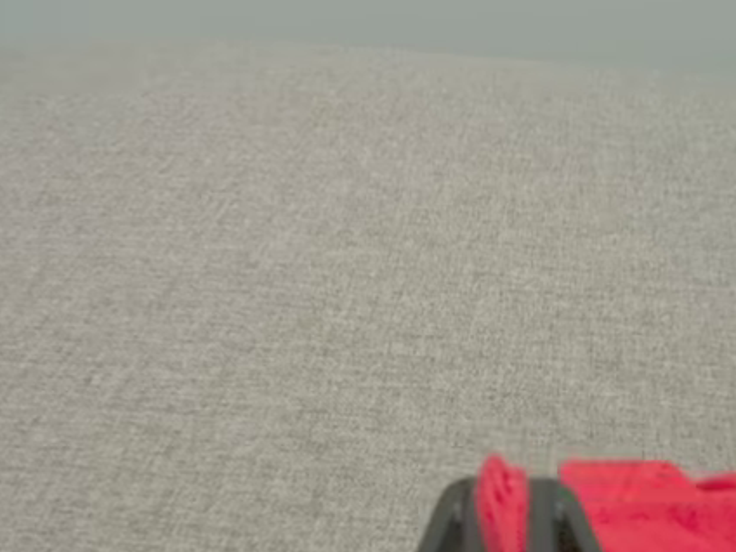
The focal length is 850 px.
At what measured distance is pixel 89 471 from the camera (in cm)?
18.1

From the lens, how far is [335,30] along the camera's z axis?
0.61 m

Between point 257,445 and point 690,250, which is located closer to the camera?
point 257,445

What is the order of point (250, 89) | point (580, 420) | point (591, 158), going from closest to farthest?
point (580, 420)
point (591, 158)
point (250, 89)

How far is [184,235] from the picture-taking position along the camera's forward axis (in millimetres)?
250

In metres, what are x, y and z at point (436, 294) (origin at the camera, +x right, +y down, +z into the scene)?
(0.017, 0.005, 0.214)

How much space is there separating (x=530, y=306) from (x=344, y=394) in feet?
0.17

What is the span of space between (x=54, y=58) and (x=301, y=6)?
0.26 metres

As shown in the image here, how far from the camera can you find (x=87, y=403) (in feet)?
0.65

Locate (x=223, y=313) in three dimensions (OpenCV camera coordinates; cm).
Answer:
(-3.5, 1.0, 21.8)

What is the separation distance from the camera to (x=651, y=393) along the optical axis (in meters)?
0.18

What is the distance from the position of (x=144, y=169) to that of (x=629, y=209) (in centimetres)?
14.9

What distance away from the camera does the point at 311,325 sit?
21.0 centimetres

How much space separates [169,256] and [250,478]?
8.6cm

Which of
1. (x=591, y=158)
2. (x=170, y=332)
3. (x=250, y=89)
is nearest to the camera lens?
(x=170, y=332)

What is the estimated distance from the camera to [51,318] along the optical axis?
0.737 ft

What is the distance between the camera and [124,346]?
21.2cm

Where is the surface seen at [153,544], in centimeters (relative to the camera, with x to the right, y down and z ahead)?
(-4.0, 5.0, 16.4)

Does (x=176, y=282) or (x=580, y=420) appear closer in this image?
(x=580, y=420)

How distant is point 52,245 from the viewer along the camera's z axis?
25.3 centimetres

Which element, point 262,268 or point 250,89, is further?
point 250,89

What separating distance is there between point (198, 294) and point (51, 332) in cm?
3.5
